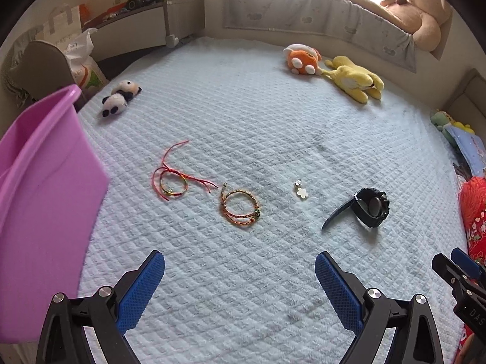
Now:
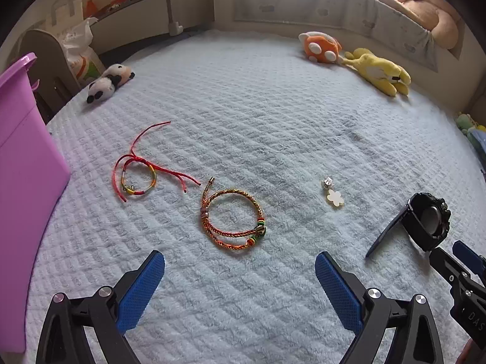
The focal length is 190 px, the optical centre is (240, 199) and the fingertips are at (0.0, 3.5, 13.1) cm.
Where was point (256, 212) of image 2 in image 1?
[254, 203]
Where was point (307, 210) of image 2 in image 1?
[284, 201]
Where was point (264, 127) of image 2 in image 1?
[256, 146]
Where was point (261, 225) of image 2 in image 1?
[257, 210]
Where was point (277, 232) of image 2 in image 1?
[267, 214]
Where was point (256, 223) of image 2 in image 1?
[254, 210]
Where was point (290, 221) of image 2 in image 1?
[274, 207]
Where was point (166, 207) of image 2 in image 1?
[198, 202]
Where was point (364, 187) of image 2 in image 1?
[323, 185]
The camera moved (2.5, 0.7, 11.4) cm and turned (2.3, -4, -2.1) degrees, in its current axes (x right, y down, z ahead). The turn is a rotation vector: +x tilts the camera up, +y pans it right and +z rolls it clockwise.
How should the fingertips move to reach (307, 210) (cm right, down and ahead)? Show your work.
In image 1: (284, 201)
Lens distortion: small
Corrected for the turn = (284, 201) rotated by (-2.3, 4, 2.1) degrees = (298, 211)
Disparity in x = 298 − 307 = -9 px, too small to triangulate
Depth ≈ 16.5 cm
Right of the camera ≈ 6.1 cm
Down from the camera ≈ 1.0 cm
From the fingertips = (right, down, depth) − fingertips = (6.1, 1.0, 16.5) − (0.0, 3.5, 13.1) = (6.1, -2.5, 3.4) cm
Is that point where the fingertips would close? no
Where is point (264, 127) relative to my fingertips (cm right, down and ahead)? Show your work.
In image 1: (256, 146)
Lens distortion: small
Corrected for the turn = (256, 146) rotated by (-2.3, 4, 2.1) degrees = (271, 155)
Disparity in y = 155 − 127 = 28 px
Pixels from centre = 155 − 199 = -44 px
Depth = (focal length × move down − pixels from centre × move ahead) ÷ disparity = (190 × 0.7 − (-44) × 11.4) ÷ 28 = (133 − (-501.6)) ÷ 28 = 634.6 ÷ 28 = 22.7 cm
Right of the camera ≈ 3.1 cm
Down from the camera ≈ -9.1 cm
From the fingertips = (right, down, depth) − fingertips = (3.1, -9.1, 22.7) − (0.0, 3.5, 13.1) = (3.1, -12.6, 9.6) cm
Is that point where the fingertips would close? no
